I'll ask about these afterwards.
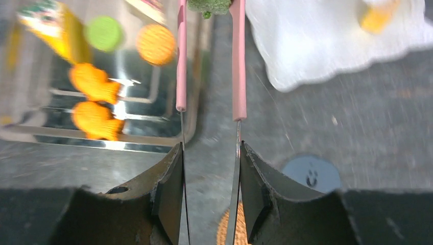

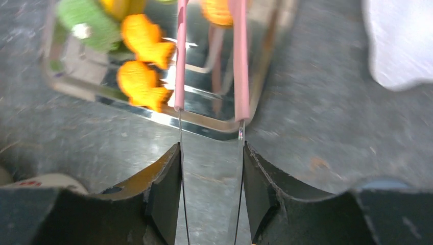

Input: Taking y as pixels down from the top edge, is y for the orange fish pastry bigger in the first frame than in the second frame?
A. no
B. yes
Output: B
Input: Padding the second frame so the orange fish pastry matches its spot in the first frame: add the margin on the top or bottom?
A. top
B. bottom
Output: A
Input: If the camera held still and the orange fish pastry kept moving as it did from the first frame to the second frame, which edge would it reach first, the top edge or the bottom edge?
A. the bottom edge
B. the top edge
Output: B
